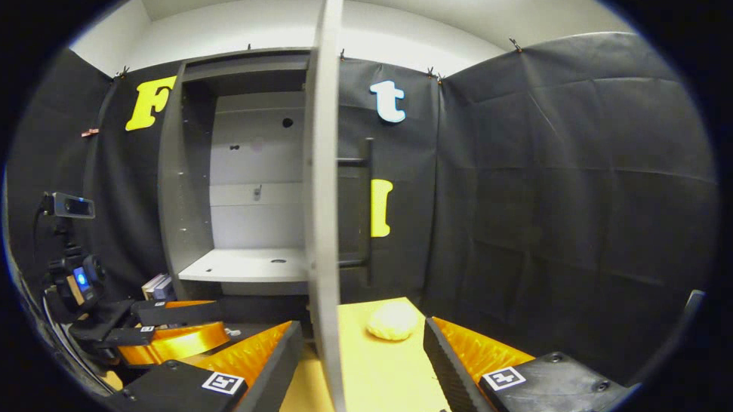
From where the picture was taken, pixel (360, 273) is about 1.062 metres away.
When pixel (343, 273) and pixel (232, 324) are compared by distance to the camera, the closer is pixel (232, 324).
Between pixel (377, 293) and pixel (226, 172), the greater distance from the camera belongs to pixel (377, 293).
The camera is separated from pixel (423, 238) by 1.130 metres.
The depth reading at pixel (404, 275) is 1.119 metres.
